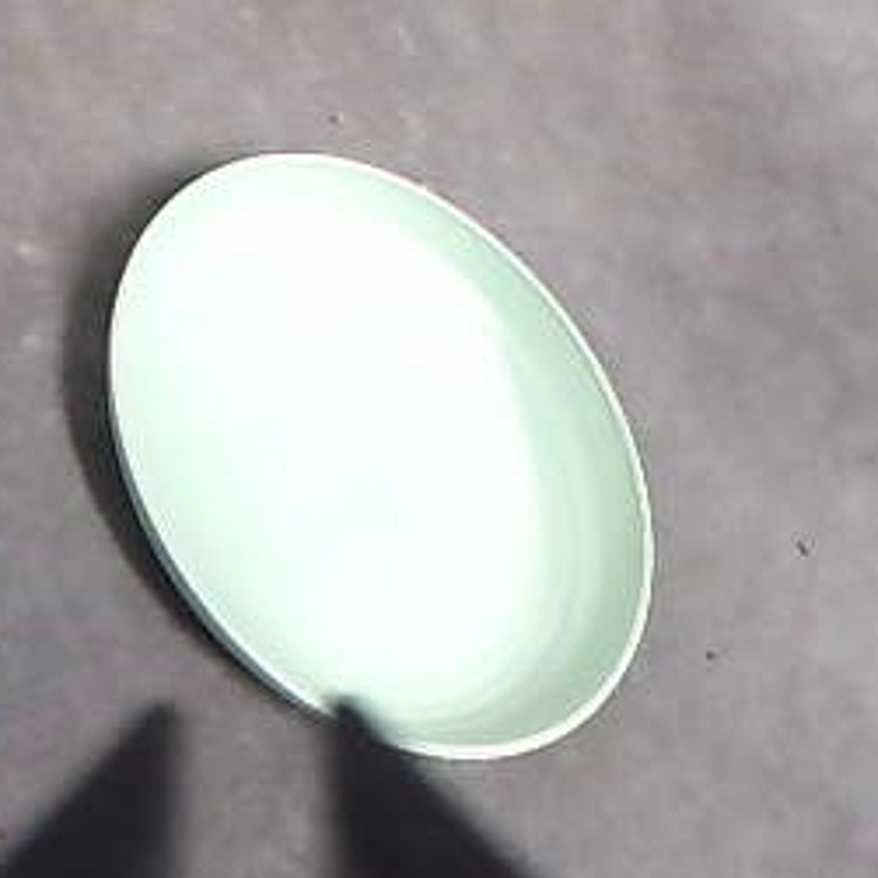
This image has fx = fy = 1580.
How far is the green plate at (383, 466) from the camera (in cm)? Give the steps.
True span: about 19.8 cm
Opposite edges: (194, 182), (561, 732)
Span in the image = sqrt((561 - 194)^2 + (732 - 182)^2) = 661 px
Distance from the camera = focal length * true span / span in the image = 1580 * 19.8 / 661 = 47.3 cm
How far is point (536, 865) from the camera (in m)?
0.469
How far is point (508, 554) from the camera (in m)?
0.511
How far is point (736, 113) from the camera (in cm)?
72.5
